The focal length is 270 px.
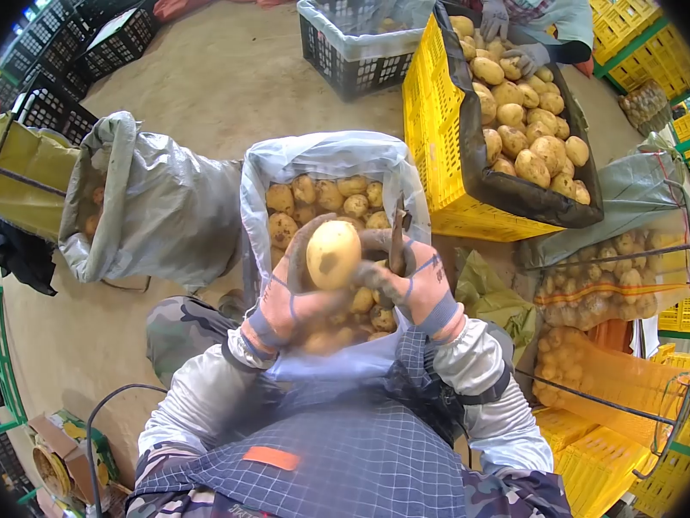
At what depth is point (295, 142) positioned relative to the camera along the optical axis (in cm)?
49.3

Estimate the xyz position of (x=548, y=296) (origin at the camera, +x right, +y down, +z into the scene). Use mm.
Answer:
(718, 129, 731)

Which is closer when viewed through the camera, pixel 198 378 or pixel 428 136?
pixel 198 378

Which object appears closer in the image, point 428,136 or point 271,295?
point 271,295

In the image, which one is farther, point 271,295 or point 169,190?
point 169,190

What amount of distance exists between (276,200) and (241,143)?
40.4 cm

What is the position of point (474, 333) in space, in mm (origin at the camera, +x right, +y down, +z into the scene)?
(143, 82, 260)

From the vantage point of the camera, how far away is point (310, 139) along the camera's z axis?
0.501 m

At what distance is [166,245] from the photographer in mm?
451

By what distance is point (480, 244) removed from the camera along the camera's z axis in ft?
2.725

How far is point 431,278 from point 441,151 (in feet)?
1.401

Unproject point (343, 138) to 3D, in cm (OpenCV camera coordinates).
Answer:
(-0.3, -24.2, 49.8)

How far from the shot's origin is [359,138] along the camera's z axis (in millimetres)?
498

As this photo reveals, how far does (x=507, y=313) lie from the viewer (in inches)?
25.60

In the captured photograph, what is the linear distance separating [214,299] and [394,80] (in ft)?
3.378

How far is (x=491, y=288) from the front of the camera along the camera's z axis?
0.690m

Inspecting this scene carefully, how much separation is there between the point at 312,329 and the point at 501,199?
51.6cm

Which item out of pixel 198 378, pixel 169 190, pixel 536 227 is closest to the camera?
pixel 198 378

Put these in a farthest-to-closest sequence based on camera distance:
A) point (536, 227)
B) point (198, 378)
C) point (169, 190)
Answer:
point (536, 227) → point (169, 190) → point (198, 378)

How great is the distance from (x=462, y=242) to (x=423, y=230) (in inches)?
14.25

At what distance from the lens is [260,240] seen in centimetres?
51.3

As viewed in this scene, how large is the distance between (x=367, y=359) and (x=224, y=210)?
482 millimetres

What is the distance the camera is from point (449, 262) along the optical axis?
0.804m
